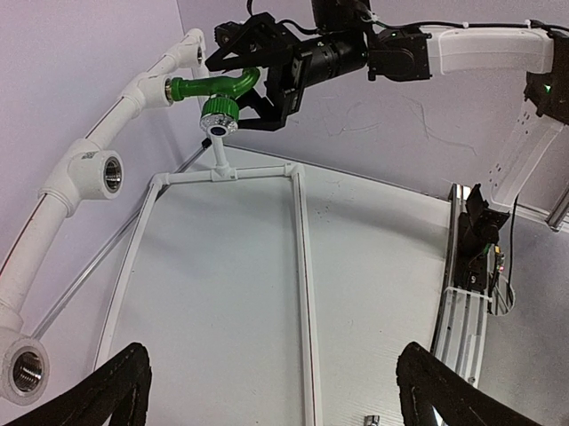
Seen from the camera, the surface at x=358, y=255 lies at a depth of 58.4 centimeters.
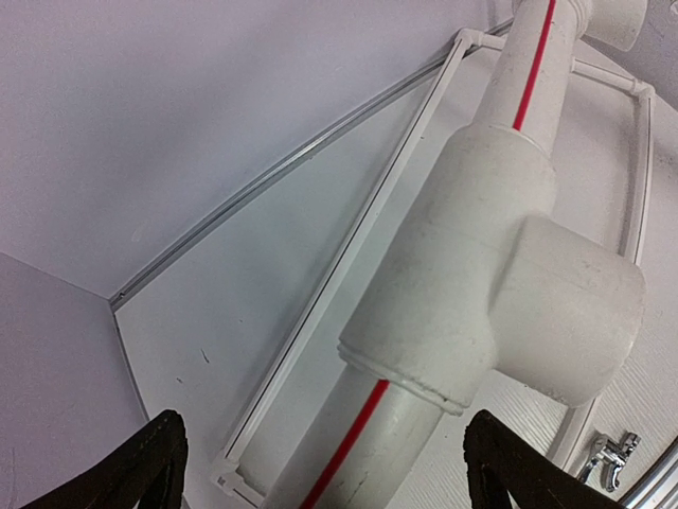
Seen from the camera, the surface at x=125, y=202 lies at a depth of 51.0 centimeters.
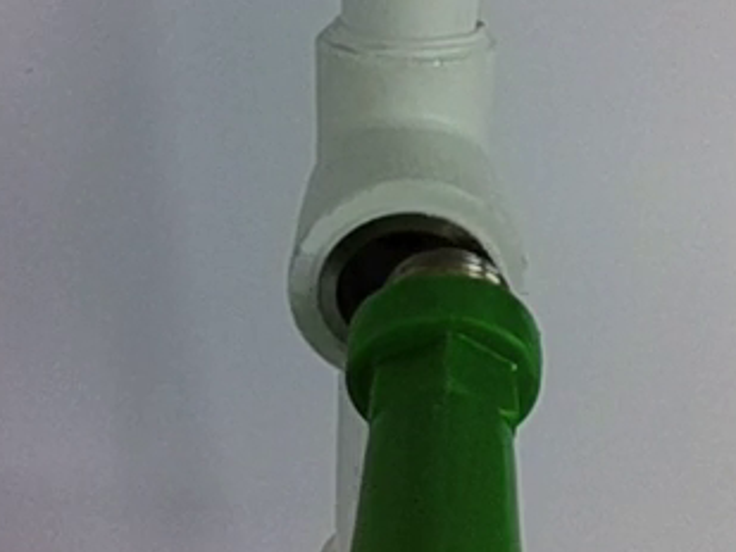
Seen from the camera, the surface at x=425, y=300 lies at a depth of 10.6 centimeters.
